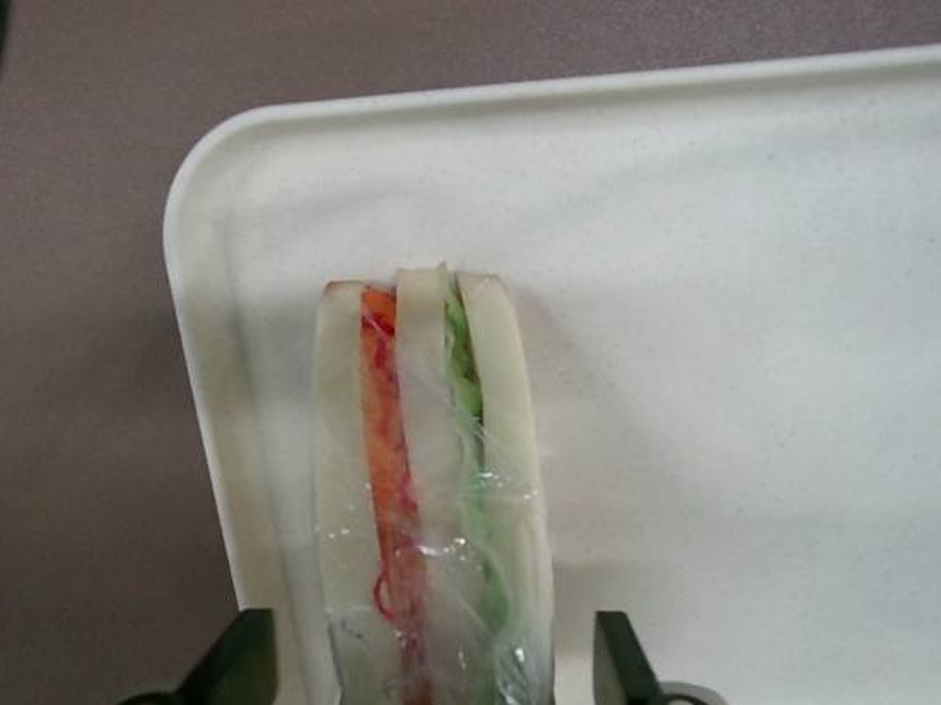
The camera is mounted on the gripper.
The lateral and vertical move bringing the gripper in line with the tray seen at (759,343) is 8.3 centimeters right and 6.9 centimeters up.
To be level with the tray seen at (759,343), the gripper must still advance 1.9 centimeters.
